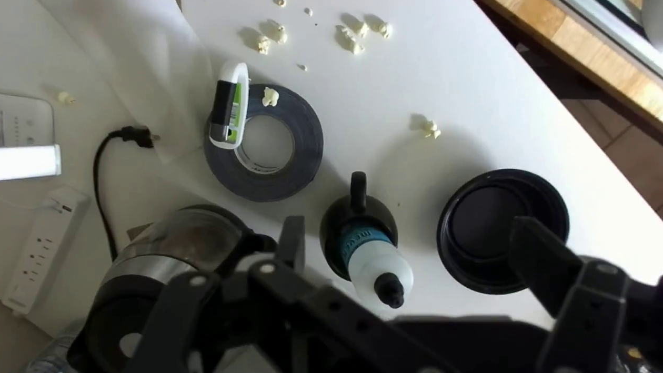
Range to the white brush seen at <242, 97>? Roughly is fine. I'd say 45 centimetres.
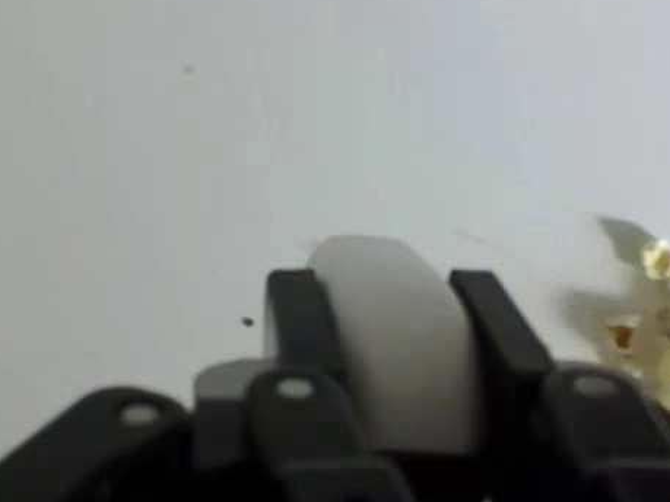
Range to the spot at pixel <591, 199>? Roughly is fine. I'd say 26 centimetres.
